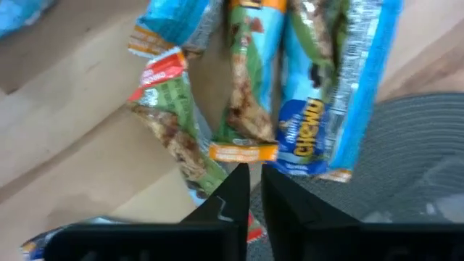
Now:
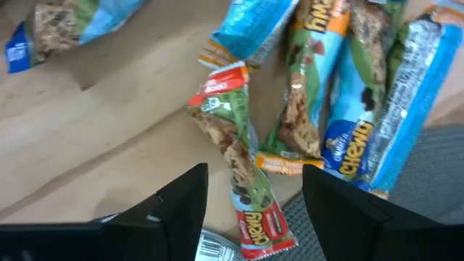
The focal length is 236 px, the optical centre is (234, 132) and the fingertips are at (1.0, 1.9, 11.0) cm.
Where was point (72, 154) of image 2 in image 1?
[8, 166]
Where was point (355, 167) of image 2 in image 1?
[310, 148]
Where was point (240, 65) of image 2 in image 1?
[176, 52]
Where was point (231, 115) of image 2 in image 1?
[171, 106]
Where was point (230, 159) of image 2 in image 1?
[175, 152]
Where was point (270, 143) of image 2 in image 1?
[221, 131]
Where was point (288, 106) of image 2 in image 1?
[233, 90]
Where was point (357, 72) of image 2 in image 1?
[302, 49]
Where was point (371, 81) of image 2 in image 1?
[317, 56]
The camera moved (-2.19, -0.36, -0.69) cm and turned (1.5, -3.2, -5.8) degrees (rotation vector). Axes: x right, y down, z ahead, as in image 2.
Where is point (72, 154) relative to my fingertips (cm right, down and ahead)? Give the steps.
In image 1: (8, 166)
Lens distortion: small
Corrected for the turn = (8, 166) rotated by (-1.5, 3.2, 5.8) degrees = (29, 149)
Parallax in x = 29 - 72 = -43 px
Pixels from centre = 29 - 234 = -205 px
Depth = (focal length × move right - pixels from centre × move ahead) / parallax = (236 × (-2.19) - (-205) × (-0.69)) / (-43) = (-516.84 - 141.45) / (-43) = -658.29 / (-43) = 15.3 cm
Right of the camera = (x - centre x) × depth / focal length = (72 - 234) × 15.3 / 236 = -10.5 cm
Down from the camera = (y - centre y) × depth / focal length = (154 - 132) × 15.3 / 236 = 1.4 cm
Offset = (right, down, depth) - fingertips = (-10.5, 1.4, 15.3) - (1.0, 1.9, 11.0) = (-11.5, -0.5, 4.3) cm
Would the fingertips close on that exact spot? no
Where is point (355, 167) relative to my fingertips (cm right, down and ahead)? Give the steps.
In image 1: (310, 148)
Lens distortion: small
Corrected for the turn = (310, 148) rotated by (-1.5, 3.2, 5.8) degrees = (323, 163)
Parallax in x = 323 - 355 = -32 px
Pixels from centre = 323 - 234 = 89 px
Depth = (focal length × move right - pixels from centre × move ahead) / parallax = (236 × (-2.19) - 89 × (-0.69)) / (-32) = (-516.84 - (-61.41)) / (-32) = -455.43 / (-32) = 14.2 cm
Right of the camera = (x - centre x) × depth / focal length = (355 - 234) × 14.2 / 236 = 7.3 cm
Down from the camera = (y - centre y) × depth / focal length = (167 - 132) × 14.2 / 236 = 2.1 cm
Offset = (right, down, depth) - fingertips = (7.3, 2.1, 14.2) - (1.0, 1.9, 11.0) = (6.3, 0.2, 3.2) cm
Would the fingertips close on that exact spot? no
